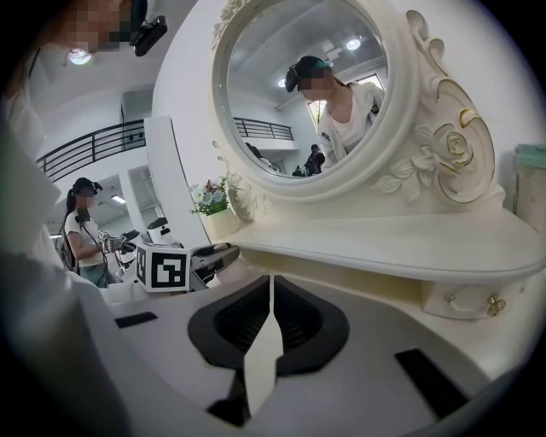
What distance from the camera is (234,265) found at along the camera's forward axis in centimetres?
27.0

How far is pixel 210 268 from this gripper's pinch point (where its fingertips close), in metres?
0.163

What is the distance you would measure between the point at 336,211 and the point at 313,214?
53mm

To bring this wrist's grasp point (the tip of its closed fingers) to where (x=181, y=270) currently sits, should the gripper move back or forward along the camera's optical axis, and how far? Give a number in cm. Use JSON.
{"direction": "forward", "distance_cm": 5.7}

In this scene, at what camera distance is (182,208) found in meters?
0.925

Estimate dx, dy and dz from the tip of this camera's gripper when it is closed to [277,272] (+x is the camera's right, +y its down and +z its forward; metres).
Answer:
(0.015, 0.085, 0.192)

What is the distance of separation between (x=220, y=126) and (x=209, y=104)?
12.0 cm

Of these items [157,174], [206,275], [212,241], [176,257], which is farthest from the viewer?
[157,174]

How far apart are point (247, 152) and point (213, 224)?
235mm

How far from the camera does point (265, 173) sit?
1.074 ft

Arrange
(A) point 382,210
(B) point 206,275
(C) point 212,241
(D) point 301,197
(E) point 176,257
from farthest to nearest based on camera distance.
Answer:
(C) point 212,241 > (D) point 301,197 > (B) point 206,275 > (A) point 382,210 > (E) point 176,257

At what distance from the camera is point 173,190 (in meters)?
0.872

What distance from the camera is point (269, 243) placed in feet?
0.837

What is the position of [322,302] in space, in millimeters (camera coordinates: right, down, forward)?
(28, 51, 66)

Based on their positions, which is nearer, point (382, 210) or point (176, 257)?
point (176, 257)

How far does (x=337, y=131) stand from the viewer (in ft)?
0.663

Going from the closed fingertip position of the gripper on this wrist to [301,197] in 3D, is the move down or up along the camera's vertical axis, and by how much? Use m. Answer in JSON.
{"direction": "up", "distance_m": 0.092}

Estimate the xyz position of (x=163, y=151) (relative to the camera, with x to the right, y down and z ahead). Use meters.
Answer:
(-0.907, -0.525, 0.800)

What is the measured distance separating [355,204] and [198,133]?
67.3cm

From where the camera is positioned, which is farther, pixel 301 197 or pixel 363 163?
pixel 301 197

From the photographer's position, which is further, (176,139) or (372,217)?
(176,139)

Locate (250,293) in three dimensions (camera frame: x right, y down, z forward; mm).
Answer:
(-16, 53, 80)

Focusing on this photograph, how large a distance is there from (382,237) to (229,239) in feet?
1.151

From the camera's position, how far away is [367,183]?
0.604 feet

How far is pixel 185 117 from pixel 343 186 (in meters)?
0.896

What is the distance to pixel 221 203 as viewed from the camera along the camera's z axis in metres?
0.361

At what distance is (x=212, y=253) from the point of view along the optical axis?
266 millimetres
